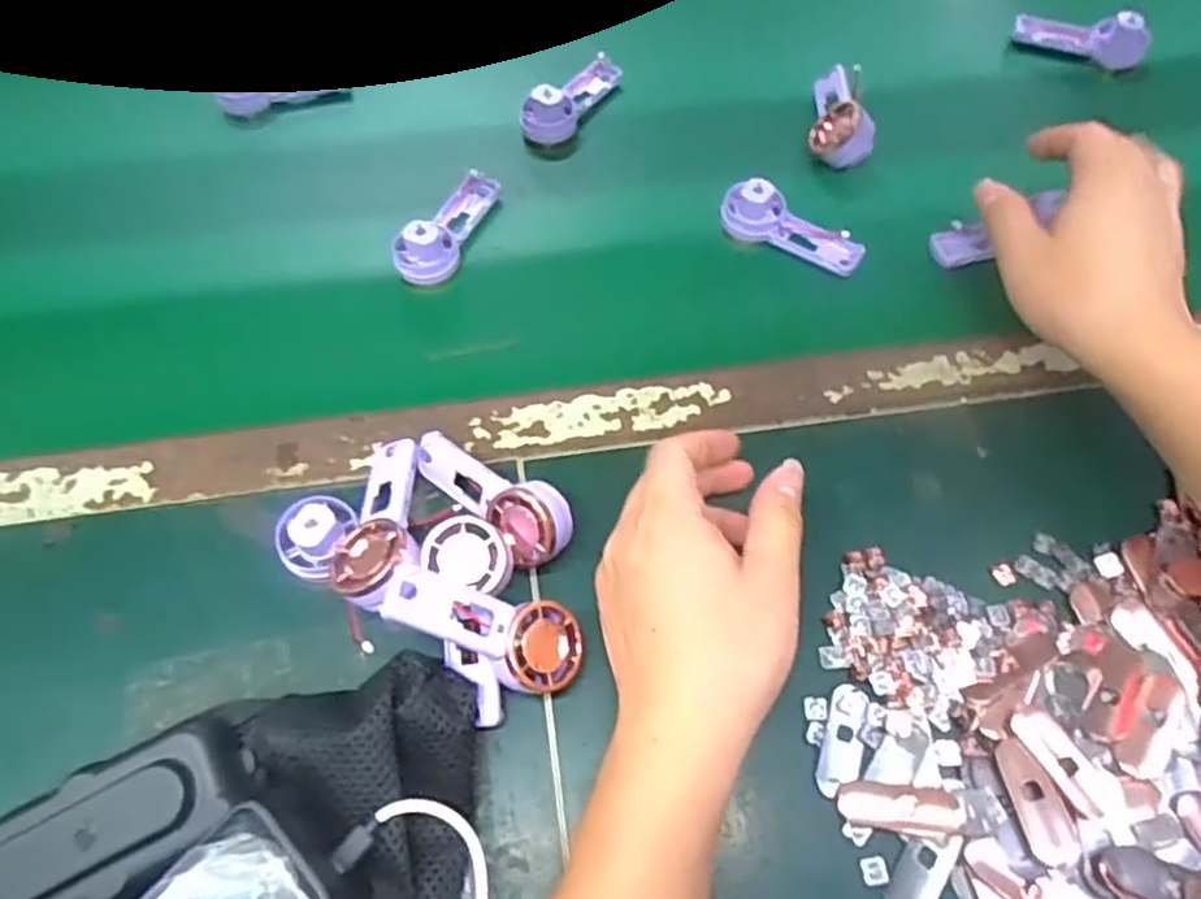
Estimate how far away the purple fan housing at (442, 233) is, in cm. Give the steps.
Edge pixels: (476, 169), (408, 284)
Physical size ~ 8.5 cm
Size in pixels = sqrt((476 - 408)**2 + (284 - 169)**2) = 134 px
Focal length ~ 790 px
Depth = focal length * physical size / size in pixels = 790 * 8.5 / 134 = 50.1 cm
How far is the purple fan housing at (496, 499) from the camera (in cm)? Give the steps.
Edge pixels: (432, 431), (561, 552)
Physical size ~ 9.0 cm
Size in pixels = sqrt((561 - 432)**2 + (552 - 431)**2) = 177 px
Depth = focal length * physical size / size in pixels = 790 * 9.0 / 177 = 40.2 cm
